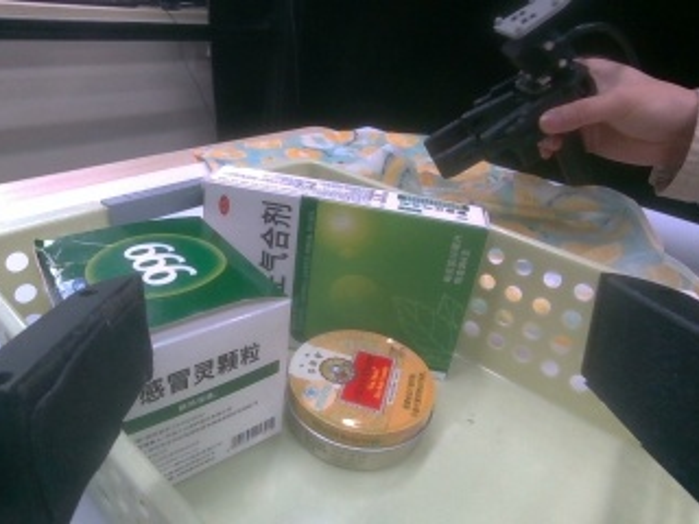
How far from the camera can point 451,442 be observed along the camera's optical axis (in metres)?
0.230

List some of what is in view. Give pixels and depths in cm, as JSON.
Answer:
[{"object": "tin", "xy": [359, 396], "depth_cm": 21.5}, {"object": "basket wall", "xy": [523, 317], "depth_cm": 25.7}]

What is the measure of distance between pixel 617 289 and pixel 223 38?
1.528 m

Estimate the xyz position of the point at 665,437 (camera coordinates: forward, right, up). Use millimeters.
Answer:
(77, 49, -28)

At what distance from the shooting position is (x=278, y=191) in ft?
0.758

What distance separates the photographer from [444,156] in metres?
0.432

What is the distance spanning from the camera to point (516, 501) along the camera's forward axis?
0.208 m

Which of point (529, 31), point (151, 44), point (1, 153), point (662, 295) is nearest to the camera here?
point (662, 295)

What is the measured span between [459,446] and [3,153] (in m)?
1.553

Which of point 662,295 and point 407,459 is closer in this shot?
point 662,295

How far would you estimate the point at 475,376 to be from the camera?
272 millimetres

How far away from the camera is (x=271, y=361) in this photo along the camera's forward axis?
0.629 feet

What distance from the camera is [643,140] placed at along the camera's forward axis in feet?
1.302

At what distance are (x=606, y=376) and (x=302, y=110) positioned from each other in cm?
148.1

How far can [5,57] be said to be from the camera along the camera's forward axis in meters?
1.212

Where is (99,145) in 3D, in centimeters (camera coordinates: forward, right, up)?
(149.7, -82.0, 38.3)

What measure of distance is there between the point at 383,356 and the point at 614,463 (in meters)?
0.119
